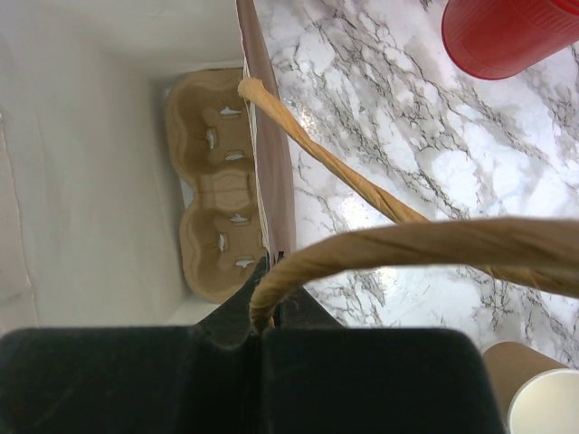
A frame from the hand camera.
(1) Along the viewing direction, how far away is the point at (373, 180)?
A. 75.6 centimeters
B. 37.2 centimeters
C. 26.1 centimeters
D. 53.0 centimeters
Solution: B
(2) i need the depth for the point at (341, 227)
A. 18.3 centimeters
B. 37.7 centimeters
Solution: B
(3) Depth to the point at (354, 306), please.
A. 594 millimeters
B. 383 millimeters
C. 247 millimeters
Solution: B
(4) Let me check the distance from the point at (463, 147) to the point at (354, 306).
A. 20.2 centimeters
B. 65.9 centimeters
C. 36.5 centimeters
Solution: A
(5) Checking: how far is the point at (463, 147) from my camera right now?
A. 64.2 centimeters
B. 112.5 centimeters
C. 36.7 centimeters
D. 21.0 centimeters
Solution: C
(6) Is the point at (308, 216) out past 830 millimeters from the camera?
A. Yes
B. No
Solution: B
